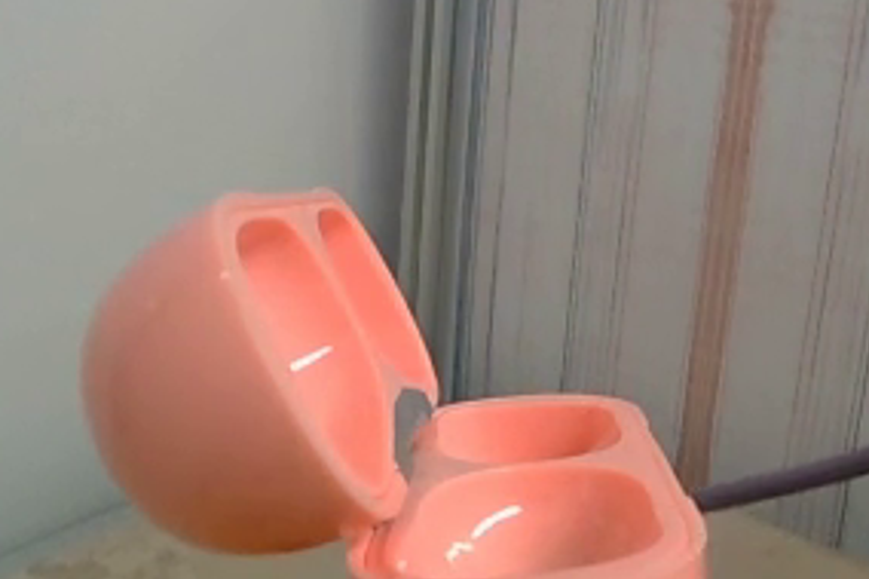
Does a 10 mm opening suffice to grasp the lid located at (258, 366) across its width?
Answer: no
